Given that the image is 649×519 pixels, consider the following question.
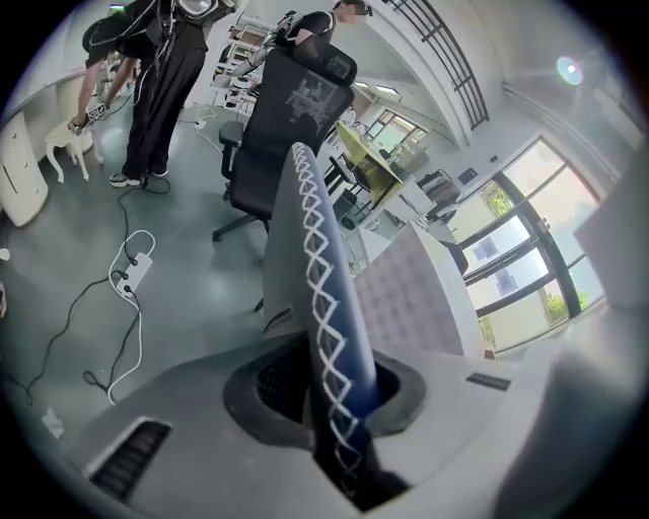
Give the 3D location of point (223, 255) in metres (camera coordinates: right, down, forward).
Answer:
(-0.584, -0.027, 0.805)

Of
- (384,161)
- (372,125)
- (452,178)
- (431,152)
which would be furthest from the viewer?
(372,125)

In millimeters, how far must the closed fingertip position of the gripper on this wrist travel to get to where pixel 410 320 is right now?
506

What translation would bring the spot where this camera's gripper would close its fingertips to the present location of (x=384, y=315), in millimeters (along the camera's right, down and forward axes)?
(237, 168, 461)

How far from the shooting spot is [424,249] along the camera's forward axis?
47.9 centimetres

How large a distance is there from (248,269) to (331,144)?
3424mm

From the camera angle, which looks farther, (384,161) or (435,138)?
(435,138)

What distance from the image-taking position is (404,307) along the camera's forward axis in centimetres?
51.2

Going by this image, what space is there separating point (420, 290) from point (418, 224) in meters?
2.968

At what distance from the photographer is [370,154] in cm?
111.3

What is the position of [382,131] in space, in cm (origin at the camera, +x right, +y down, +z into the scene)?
(221.5, -485.1, 451.9)

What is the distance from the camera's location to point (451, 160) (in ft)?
9.423

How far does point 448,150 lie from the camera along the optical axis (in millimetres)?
2910

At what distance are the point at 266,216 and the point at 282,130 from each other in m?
0.506

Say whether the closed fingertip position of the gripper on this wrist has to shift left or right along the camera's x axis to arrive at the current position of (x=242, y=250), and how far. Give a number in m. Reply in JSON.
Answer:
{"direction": "left", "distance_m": 0.510}

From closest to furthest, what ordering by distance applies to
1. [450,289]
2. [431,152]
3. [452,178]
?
1. [450,289]
2. [452,178]
3. [431,152]

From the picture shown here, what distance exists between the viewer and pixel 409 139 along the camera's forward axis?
3.668 meters

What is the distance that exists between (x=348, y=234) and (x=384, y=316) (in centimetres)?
124.8

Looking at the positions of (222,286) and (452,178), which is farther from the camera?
(452,178)

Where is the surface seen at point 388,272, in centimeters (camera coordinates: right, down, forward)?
(26.3, 4.7, 58.9)

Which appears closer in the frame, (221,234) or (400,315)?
(400,315)

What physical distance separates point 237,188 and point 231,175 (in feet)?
0.338

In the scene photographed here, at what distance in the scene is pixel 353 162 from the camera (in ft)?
3.823

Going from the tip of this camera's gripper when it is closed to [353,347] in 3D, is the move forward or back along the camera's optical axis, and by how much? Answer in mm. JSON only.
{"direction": "back", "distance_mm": 46}

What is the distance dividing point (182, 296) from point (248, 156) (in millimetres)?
789

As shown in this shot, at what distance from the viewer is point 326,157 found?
2533 millimetres

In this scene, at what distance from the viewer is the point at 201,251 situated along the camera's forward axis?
73.6cm
